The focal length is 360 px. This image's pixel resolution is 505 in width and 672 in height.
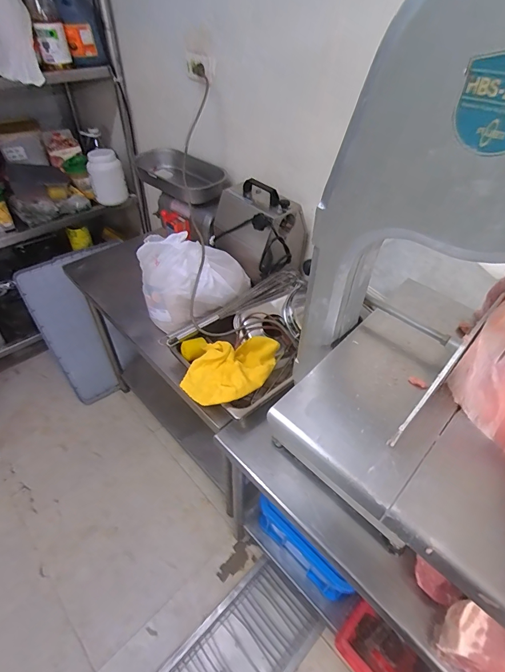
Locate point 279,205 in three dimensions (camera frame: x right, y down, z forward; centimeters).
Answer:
(8.2, -39.4, 108.2)

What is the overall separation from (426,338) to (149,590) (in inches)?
59.27

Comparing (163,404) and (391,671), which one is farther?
(163,404)

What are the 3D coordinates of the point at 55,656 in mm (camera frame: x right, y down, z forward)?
(-706, 1148, 1287)

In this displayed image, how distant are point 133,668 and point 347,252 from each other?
5.211 ft

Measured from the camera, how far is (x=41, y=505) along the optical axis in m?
1.66

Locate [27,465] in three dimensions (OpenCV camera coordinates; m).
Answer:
(-1.168, 0.675, 1.870)

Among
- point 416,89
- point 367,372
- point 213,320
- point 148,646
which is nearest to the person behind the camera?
point 416,89

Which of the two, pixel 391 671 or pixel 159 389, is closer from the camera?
pixel 391 671

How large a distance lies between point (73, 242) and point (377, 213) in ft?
6.47

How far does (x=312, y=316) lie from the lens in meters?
0.59

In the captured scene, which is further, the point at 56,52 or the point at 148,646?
the point at 56,52

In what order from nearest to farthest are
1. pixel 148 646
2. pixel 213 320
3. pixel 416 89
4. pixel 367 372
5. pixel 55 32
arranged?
pixel 416 89 < pixel 367 372 < pixel 213 320 < pixel 148 646 < pixel 55 32

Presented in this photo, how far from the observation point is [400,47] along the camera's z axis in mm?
307

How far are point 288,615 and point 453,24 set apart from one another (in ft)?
5.69

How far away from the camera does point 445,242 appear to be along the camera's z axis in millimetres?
369

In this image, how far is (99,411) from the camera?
2041mm

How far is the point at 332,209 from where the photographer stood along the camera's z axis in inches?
17.65

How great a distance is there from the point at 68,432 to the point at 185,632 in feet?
3.79

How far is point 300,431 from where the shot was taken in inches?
18.92

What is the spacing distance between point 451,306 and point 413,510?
1.291 ft

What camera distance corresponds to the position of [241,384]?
87.5 cm

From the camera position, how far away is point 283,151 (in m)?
1.24
